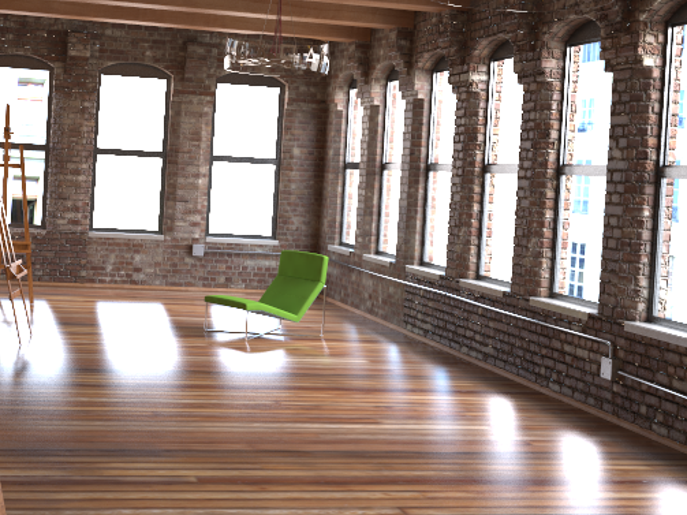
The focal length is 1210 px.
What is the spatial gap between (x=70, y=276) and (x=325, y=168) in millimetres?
3523

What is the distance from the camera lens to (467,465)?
676 cm

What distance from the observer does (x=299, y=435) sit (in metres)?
7.22

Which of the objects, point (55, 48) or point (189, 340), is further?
point (55, 48)

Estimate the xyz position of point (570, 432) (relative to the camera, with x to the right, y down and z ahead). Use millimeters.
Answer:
(1437, 1109, 7888)

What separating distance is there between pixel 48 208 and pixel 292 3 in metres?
4.66

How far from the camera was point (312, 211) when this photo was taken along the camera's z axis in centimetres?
1574

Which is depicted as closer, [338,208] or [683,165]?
[683,165]

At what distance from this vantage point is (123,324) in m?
11.6

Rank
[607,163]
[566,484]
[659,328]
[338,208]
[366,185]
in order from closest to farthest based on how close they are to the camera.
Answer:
[566,484], [659,328], [607,163], [366,185], [338,208]

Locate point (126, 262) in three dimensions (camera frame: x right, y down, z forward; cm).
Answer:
(-274, 7, 1511)

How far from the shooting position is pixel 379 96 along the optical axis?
13763 mm

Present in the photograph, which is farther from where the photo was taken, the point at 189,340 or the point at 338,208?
the point at 338,208

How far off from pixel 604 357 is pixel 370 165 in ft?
19.4

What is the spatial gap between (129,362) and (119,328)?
1.98 m

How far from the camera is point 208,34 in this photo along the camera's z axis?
1514cm

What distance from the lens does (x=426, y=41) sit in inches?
473

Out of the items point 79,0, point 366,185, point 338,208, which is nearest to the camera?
point 79,0

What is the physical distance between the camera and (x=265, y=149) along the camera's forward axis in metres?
15.7

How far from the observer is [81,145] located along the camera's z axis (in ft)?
48.7

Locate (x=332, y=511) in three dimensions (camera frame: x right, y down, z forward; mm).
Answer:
(-54, 1164, 5631)

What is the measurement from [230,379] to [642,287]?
3.01 meters

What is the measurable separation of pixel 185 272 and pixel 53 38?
3.35 meters
